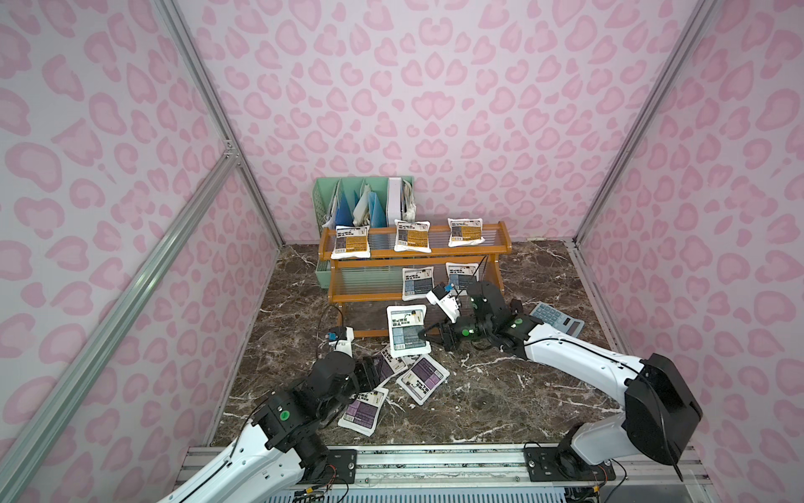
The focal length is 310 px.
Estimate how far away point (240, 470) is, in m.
0.467
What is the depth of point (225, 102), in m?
0.870
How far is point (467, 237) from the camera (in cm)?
79.7
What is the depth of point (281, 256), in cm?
120.6
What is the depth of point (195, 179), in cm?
81.7
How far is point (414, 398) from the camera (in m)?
0.853
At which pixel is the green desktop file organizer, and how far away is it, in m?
(374, 202), 0.991 m
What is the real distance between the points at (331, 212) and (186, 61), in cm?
49.0
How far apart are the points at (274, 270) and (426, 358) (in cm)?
66.2
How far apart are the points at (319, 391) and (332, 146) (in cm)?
74.5
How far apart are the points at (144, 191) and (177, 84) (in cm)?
28.7
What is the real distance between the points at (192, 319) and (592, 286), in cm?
126.0
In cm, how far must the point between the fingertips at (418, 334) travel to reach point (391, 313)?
8.5
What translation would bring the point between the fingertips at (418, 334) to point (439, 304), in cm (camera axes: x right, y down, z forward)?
4.5, -8.0, -5.1
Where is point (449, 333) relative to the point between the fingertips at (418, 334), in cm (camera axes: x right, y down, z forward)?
6.6, -2.0, -8.1
